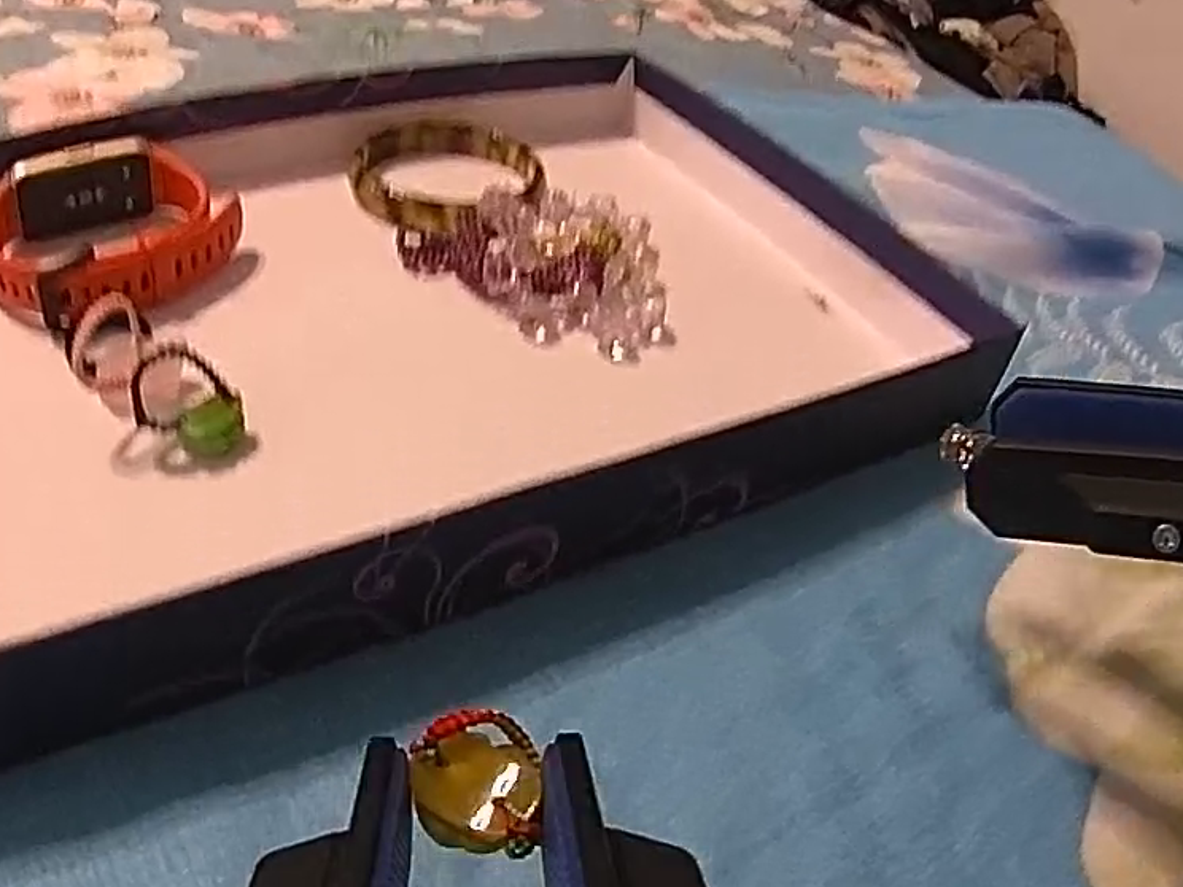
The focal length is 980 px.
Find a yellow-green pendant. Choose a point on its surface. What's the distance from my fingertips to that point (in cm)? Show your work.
Where the fingertips would meet: pixel (467, 775), depth ≈ 13.1 cm
Yellow-green pendant: pixel (476, 800), depth ≈ 12.0 cm
Ahead = object depth − fingertip depth = 12.0 − 13.1 = -1.1 cm
Right of the fingertips ≈ 0.1 cm
Down from the fingertips ≈ 0.1 cm
Distance = √(ahead² + right² + down²) = √((-1.1)² + 0.1² + 0.1²) = 1.1 cm
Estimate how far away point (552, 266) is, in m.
0.252
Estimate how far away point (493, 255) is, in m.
0.254
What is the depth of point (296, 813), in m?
0.153
